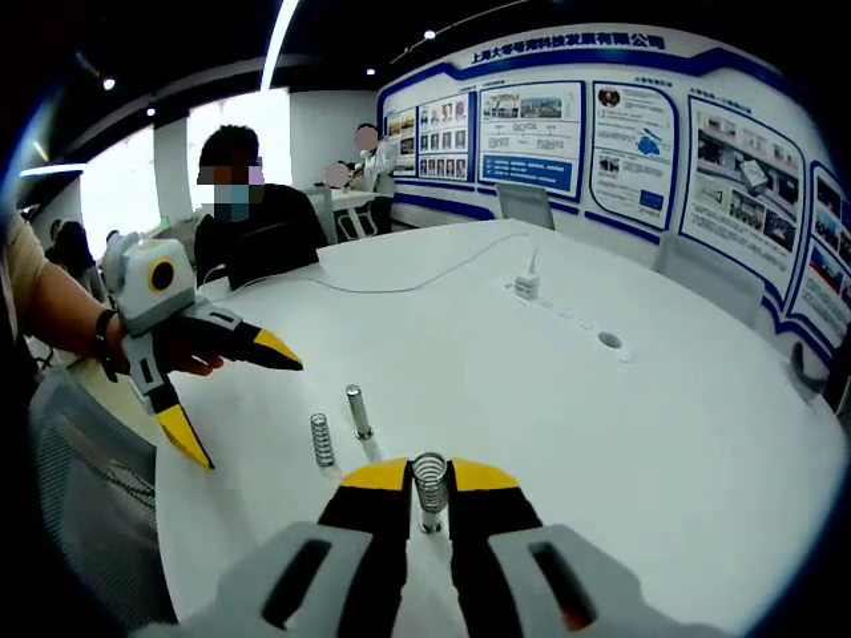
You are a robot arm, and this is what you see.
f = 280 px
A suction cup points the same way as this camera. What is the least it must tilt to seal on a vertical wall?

31 degrees

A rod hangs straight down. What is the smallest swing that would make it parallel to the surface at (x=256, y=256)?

10 degrees

